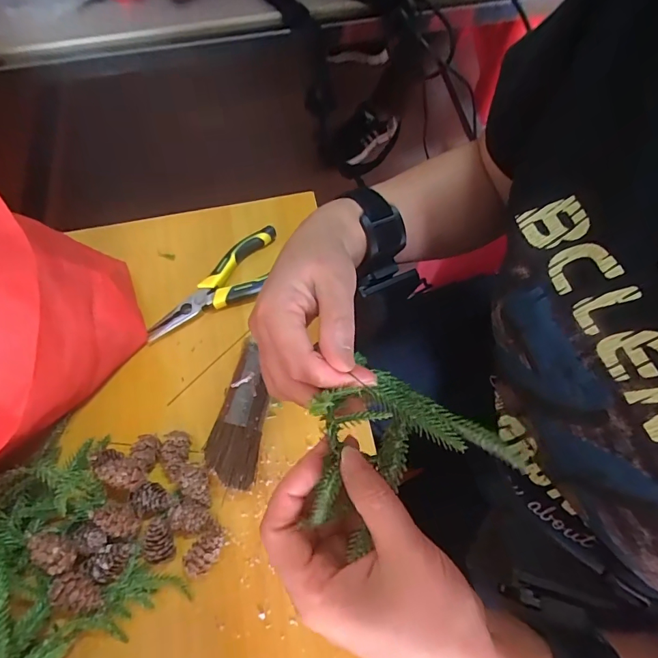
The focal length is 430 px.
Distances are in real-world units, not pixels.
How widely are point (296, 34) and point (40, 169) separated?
1.504 ft

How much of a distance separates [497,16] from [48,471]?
2.337 ft

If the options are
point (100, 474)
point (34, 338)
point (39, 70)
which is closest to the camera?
point (34, 338)

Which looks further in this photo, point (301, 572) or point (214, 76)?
point (214, 76)

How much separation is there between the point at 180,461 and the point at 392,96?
3.646ft

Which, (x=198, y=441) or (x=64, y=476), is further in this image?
(x=198, y=441)

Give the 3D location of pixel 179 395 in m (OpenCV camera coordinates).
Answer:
(-0.134, 0.060, 0.386)

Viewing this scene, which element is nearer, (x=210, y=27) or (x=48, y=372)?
(x=48, y=372)

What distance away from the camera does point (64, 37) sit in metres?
0.512

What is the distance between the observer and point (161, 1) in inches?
19.78

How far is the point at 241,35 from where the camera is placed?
521 millimetres

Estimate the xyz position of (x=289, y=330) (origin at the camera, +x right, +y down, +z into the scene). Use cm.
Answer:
(-2.1, 0.1, 22.9)

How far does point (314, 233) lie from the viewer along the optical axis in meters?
0.275

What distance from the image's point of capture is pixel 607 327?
8.10 inches

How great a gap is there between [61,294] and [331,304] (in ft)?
0.772

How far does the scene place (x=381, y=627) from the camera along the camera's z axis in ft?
0.576

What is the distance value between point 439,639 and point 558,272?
178 millimetres

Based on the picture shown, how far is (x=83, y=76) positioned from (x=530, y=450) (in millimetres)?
635

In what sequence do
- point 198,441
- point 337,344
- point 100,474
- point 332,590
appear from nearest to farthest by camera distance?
point 332,590 < point 337,344 < point 100,474 < point 198,441

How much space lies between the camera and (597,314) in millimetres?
209

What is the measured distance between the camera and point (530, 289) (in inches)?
9.19

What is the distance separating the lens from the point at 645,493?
0.188 m

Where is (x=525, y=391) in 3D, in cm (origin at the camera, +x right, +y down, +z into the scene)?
(11.1, 3.5, 24.5)
